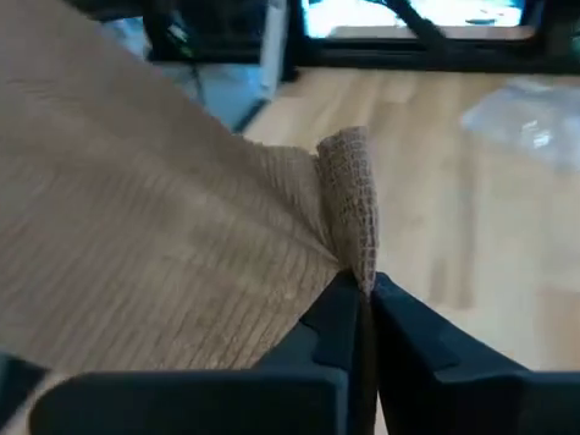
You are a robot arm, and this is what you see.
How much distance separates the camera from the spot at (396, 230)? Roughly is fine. 0.34 m
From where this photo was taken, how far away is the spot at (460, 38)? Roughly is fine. 0.56 m
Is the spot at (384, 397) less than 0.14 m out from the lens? Yes
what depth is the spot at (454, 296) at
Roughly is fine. 0.28 m
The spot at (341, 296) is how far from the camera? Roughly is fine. 0.09 m
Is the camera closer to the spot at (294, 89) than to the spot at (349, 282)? No
